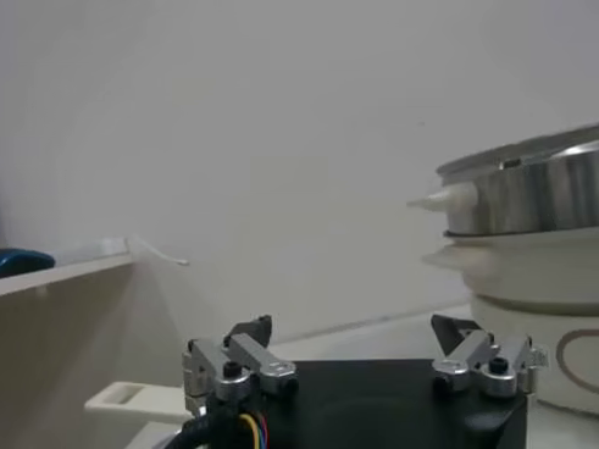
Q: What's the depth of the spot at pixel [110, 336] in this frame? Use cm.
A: 80.1cm
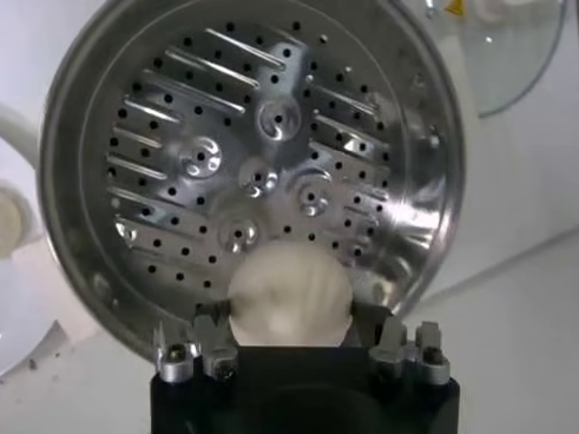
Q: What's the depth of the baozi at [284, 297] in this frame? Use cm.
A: 22.8cm
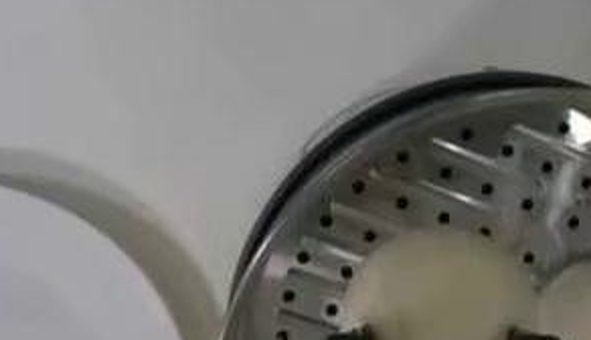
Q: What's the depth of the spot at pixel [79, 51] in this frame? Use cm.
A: 48.5cm
